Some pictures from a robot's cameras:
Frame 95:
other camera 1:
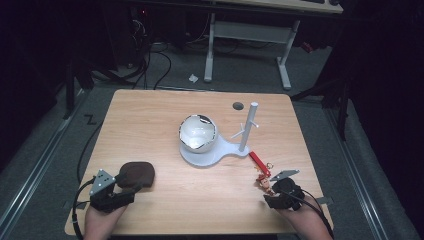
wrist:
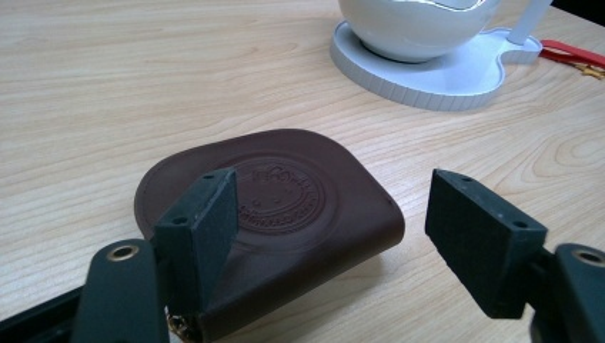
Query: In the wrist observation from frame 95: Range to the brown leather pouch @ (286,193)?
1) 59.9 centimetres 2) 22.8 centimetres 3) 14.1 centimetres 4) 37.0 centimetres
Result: 3
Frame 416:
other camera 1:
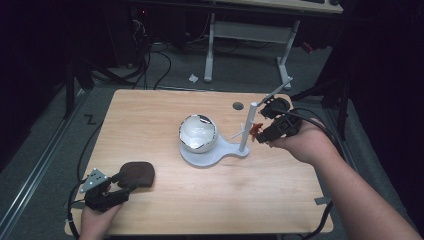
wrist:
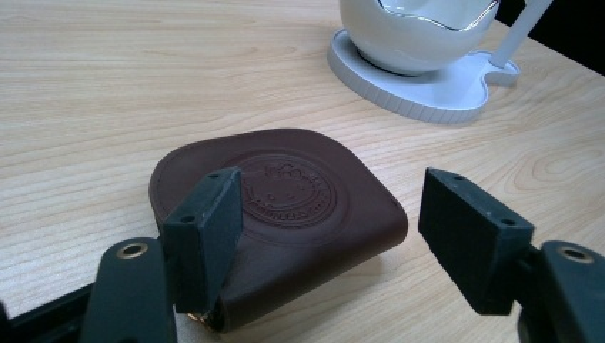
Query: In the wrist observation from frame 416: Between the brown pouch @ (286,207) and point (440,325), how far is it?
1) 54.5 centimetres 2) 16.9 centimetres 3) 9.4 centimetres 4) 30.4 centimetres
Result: 3
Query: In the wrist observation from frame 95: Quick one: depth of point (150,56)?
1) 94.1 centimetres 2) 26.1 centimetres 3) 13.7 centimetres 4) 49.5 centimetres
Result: 2
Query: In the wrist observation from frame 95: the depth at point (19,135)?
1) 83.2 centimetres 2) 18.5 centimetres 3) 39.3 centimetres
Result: 2
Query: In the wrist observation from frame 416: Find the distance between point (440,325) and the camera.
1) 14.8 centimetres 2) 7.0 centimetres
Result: 1
